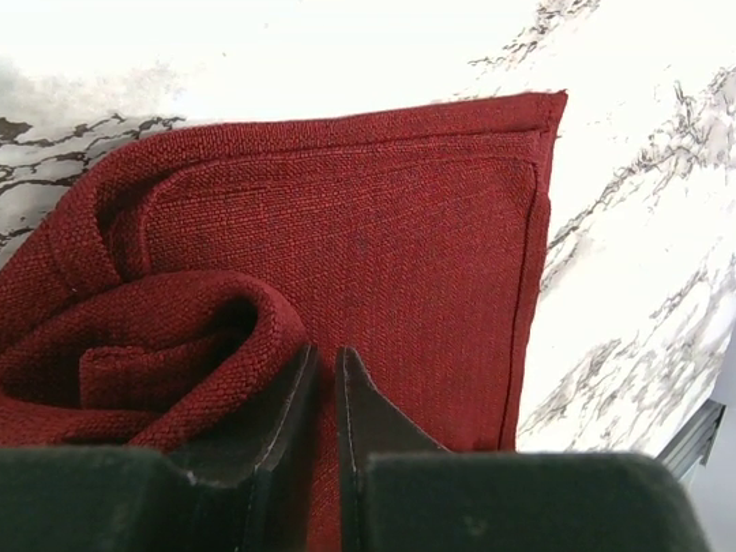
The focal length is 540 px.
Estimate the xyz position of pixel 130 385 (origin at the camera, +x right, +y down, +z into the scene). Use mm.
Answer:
(-47, 22, 103)

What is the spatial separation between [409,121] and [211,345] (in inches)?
3.36

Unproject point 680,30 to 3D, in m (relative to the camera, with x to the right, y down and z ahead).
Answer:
(0.148, -0.116, 0.259)

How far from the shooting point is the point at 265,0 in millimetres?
116

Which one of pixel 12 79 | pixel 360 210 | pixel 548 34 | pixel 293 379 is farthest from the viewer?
pixel 548 34

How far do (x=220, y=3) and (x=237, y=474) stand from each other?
9.4cm

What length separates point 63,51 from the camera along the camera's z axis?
94mm

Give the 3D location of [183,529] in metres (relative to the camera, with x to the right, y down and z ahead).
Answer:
(-0.016, 0.022, 0.044)

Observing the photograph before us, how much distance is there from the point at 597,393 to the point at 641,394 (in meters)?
0.096

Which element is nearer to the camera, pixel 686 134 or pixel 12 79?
pixel 12 79

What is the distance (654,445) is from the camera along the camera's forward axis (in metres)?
0.503

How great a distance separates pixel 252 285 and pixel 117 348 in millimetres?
31

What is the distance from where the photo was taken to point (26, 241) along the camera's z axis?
0.098 metres

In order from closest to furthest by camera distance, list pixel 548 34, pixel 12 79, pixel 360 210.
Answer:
pixel 12 79 < pixel 360 210 < pixel 548 34

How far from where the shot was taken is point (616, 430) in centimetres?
40.3

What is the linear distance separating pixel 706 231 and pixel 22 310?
431 mm

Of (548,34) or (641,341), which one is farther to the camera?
(641,341)

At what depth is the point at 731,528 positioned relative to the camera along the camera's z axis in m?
0.667

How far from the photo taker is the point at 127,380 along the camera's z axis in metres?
0.102

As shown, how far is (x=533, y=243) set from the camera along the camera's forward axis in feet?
0.716

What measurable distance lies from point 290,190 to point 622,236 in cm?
22.2

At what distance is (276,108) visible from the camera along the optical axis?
126 millimetres
